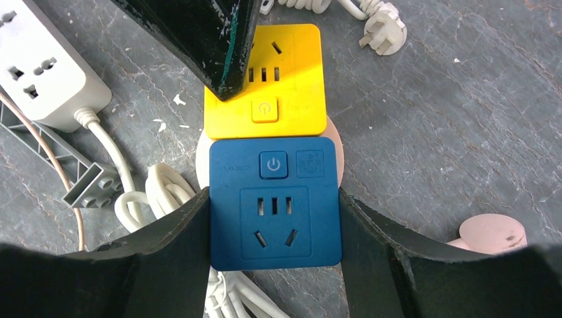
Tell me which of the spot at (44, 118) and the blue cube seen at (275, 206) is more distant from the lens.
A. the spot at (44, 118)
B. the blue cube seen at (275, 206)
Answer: A. the spot at (44, 118)
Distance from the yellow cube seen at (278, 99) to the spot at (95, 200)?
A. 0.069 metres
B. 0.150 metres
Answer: B. 0.150 metres
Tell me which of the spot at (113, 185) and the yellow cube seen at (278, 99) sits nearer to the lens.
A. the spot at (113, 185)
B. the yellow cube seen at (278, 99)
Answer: B. the yellow cube seen at (278, 99)
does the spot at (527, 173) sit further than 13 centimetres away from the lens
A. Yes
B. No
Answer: A. Yes
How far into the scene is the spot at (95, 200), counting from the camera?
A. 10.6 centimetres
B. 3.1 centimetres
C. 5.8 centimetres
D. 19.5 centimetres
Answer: D. 19.5 centimetres
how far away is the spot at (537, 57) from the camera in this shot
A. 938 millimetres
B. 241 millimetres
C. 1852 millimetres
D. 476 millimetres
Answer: B. 241 millimetres
